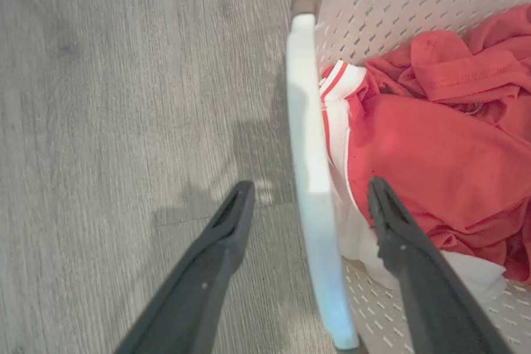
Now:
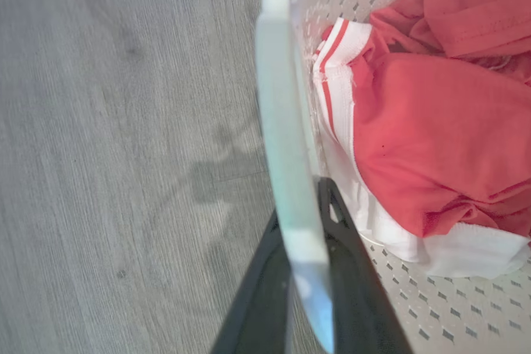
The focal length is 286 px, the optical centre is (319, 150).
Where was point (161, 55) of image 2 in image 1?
[103, 55]
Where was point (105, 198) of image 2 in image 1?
[5, 243]
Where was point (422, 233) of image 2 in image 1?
hidden
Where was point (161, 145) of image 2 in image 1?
[90, 172]
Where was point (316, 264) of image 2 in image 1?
moved
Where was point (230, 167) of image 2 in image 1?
[182, 205]
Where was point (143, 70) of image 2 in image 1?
[77, 73]
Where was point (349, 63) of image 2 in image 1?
moved
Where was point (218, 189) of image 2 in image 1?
[164, 236]
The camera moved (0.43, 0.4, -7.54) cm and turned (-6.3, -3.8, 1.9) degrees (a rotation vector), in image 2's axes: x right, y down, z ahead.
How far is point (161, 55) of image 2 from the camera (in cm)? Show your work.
Match in image 1: (103, 55)
Lens distortion: too large to triangulate
Depth ≈ 31.9 cm
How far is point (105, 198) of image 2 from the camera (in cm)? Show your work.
Match in image 1: (5, 243)
Lens distortion: too large to triangulate
Depth ≈ 31.7 cm
